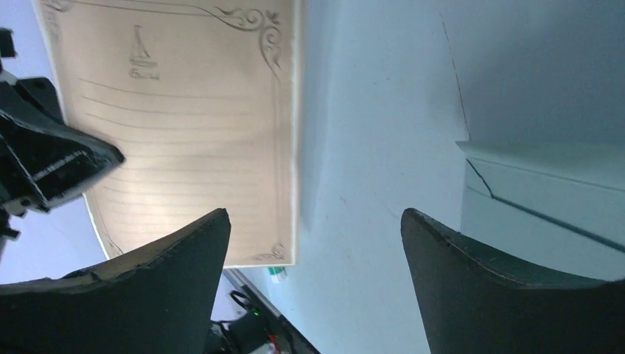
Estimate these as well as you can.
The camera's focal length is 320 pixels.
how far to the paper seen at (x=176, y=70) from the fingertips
5.4 inches
